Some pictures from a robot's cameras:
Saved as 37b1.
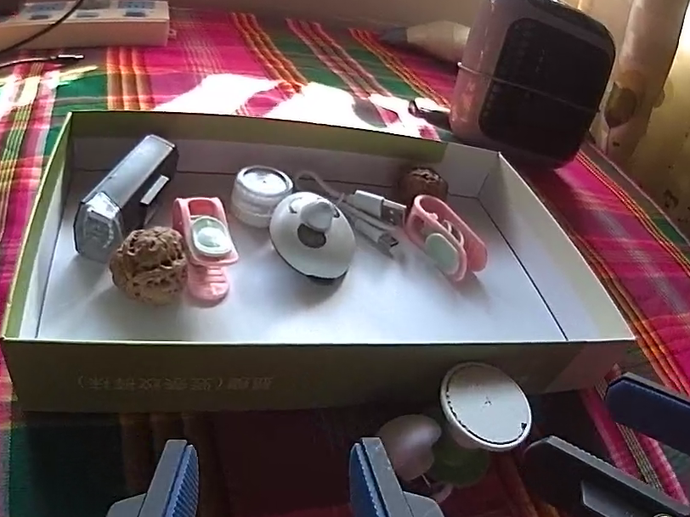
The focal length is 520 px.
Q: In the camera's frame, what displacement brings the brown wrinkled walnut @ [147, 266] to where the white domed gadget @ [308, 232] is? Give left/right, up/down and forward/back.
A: Right: 5.8 cm; up: 1.8 cm; forward: 3.6 cm
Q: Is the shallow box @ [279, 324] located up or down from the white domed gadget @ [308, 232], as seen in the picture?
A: Down
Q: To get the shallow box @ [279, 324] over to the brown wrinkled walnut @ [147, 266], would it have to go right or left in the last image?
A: Left
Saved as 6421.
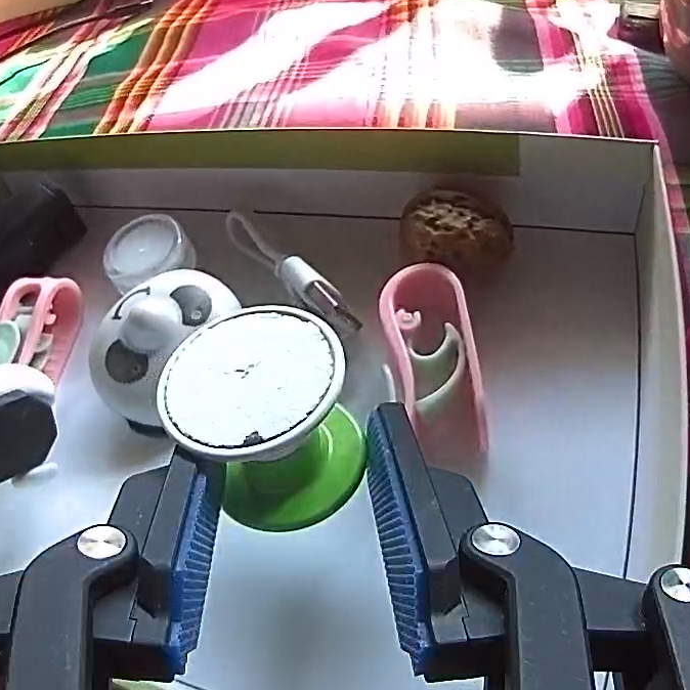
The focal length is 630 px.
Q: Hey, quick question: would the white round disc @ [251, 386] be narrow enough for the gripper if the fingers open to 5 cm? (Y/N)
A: Y
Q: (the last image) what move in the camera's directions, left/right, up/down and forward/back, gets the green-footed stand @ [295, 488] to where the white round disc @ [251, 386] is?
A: Left: 0.8 cm; up: 2.1 cm; back: 0.7 cm
